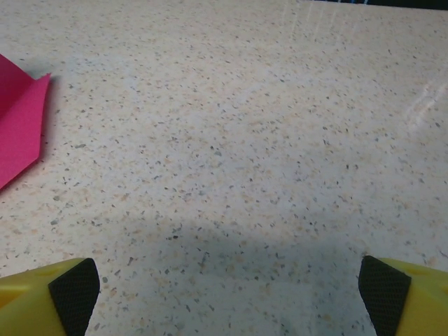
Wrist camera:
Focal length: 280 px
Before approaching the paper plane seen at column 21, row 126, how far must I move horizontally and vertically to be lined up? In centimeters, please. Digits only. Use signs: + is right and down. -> -15.4, -1.2
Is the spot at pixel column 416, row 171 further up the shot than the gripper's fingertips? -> yes
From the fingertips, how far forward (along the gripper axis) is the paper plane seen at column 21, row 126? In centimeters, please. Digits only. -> 12.8
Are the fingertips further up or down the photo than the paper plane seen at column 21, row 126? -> down
